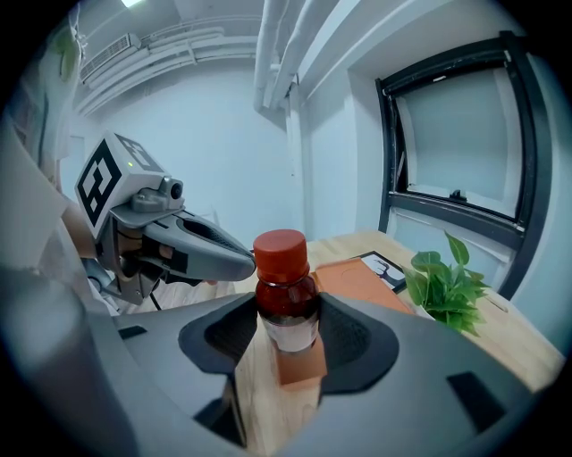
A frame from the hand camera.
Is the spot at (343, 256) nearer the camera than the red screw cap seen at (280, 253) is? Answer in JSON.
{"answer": false}
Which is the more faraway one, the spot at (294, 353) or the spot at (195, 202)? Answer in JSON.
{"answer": "spot at (195, 202)"}
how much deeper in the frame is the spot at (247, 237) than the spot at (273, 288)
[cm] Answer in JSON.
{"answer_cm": 178.4}
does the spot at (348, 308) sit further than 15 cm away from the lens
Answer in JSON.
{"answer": false}
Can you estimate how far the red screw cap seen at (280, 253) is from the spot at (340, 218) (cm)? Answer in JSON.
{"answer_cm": 109.7}
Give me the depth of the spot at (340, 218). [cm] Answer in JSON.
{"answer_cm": 107.4}
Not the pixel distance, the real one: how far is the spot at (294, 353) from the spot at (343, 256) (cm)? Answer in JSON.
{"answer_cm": 46.4}
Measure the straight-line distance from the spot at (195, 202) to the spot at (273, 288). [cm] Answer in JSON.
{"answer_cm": 196.4}
